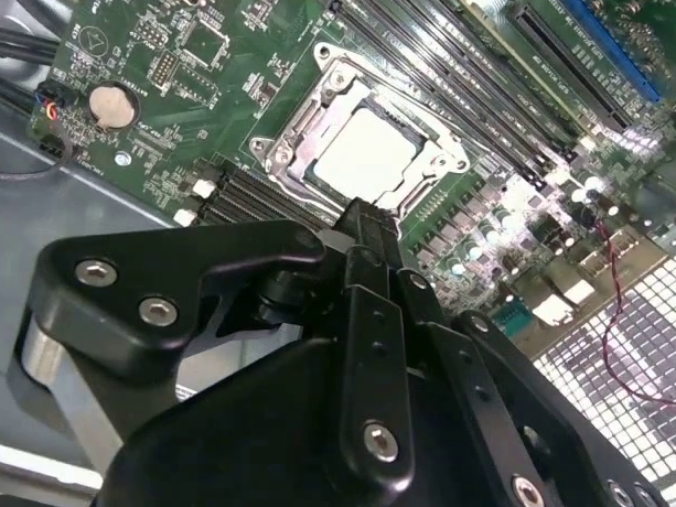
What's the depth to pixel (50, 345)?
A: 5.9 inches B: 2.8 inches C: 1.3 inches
B: 2.8 inches

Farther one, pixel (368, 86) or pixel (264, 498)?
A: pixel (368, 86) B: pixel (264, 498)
A: pixel (368, 86)

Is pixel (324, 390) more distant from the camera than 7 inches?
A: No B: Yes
A: No

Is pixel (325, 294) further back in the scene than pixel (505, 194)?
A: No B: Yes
A: No

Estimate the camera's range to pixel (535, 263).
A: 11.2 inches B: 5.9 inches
A: 11.2 inches

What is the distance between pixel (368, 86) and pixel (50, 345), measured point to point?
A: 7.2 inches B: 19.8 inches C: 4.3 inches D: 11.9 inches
A: 7.2 inches

